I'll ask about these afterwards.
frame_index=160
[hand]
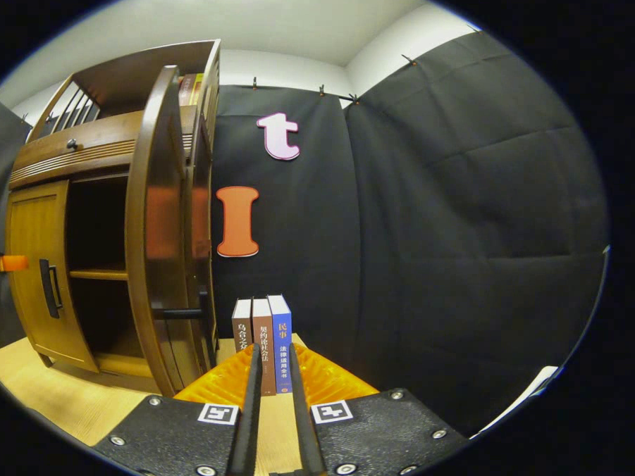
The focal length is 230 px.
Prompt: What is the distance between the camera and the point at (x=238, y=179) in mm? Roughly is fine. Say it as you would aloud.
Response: Nine hundred fourteen millimetres.

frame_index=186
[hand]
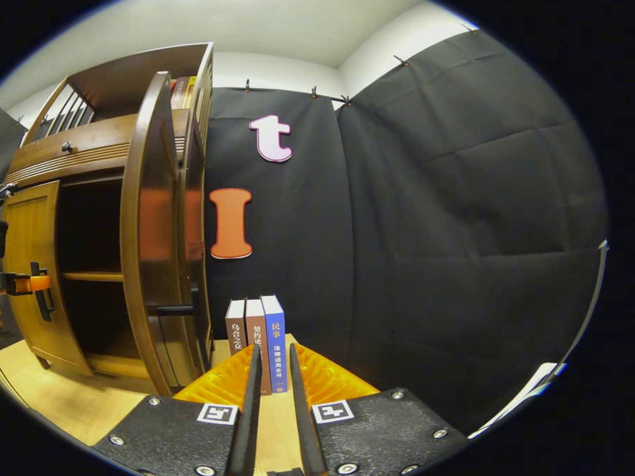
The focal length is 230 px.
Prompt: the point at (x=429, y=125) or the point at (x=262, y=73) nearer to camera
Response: The point at (x=429, y=125).

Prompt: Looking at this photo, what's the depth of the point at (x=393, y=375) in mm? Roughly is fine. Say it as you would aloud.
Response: Seven hundred seventy-two millimetres.

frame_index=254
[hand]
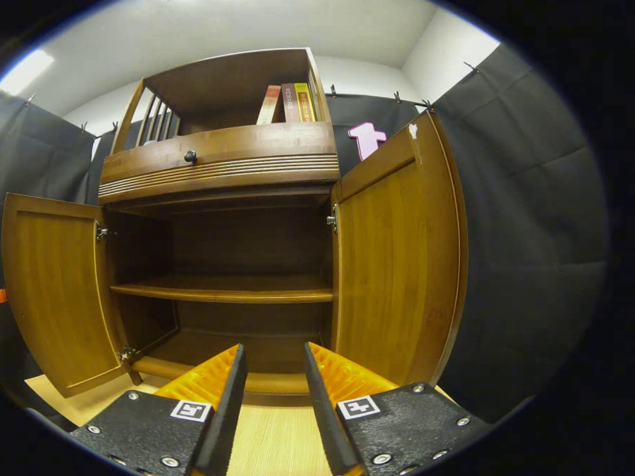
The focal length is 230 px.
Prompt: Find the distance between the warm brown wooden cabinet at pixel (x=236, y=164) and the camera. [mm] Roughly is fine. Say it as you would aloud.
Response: Three hundred ninety-seven millimetres.

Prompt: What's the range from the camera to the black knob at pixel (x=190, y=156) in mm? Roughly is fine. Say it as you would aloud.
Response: Three hundred sixty-eight millimetres.

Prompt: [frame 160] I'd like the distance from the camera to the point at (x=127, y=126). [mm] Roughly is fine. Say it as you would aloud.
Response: Two hundred eighty-seven millimetres.

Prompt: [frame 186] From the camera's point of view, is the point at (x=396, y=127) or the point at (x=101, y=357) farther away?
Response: The point at (x=396, y=127).

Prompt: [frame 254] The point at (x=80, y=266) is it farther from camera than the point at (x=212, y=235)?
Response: No.

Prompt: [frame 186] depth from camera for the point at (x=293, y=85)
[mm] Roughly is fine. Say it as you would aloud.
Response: One thousand one hundred seventy-seven millimetres.

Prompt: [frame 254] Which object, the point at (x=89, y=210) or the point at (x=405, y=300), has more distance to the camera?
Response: The point at (x=89, y=210).

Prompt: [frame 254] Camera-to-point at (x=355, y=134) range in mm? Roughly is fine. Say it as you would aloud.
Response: One thousand twenty-seven millimetres.

